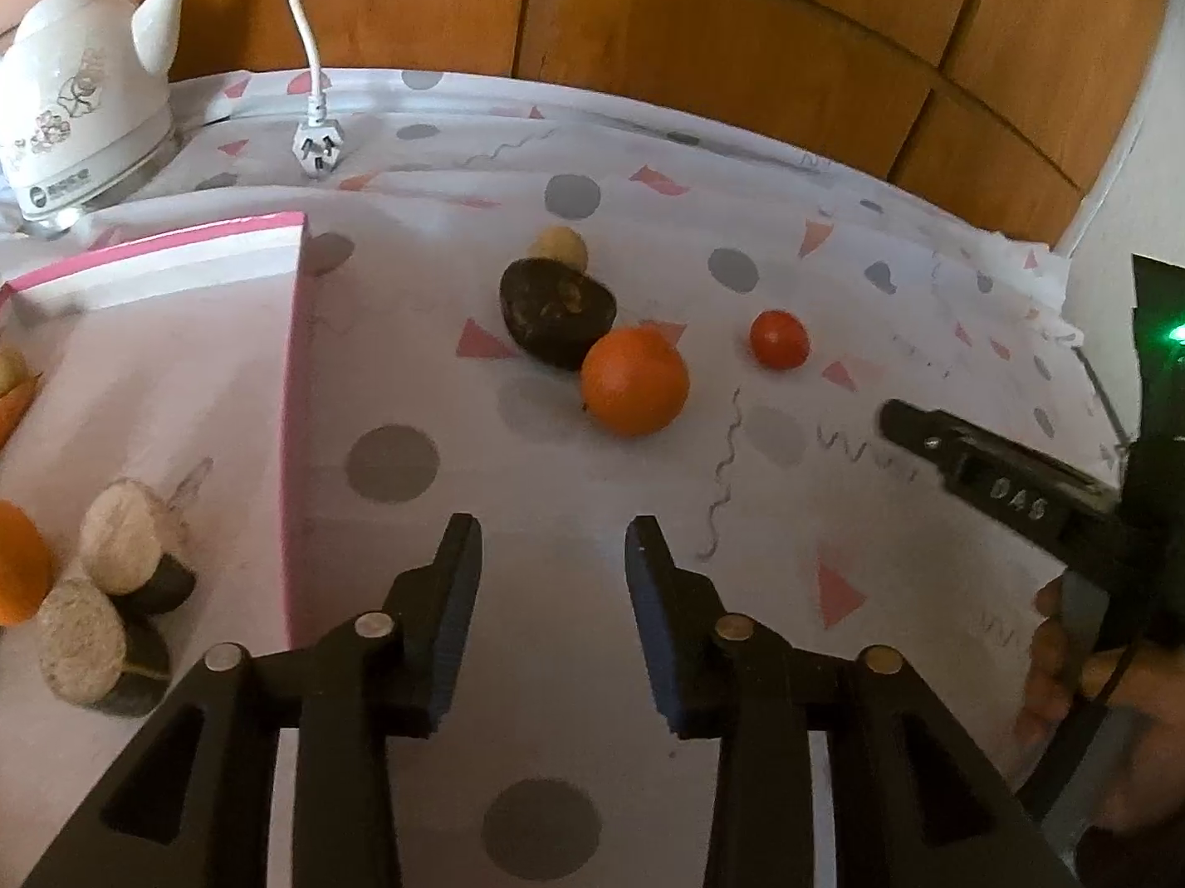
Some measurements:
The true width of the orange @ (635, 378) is 4 cm.
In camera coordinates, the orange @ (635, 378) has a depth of 17 cm.
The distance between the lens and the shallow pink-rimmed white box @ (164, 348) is 17 cm.
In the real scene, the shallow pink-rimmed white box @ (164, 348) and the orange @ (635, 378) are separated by 19 cm, point to point.
